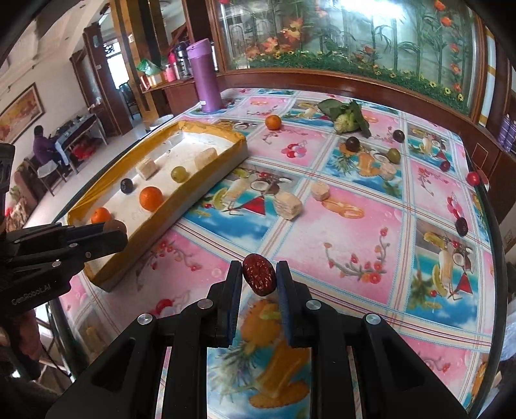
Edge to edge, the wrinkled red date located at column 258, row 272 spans 19 millimetres.
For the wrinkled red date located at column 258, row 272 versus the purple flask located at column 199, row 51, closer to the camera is the wrinkled red date.
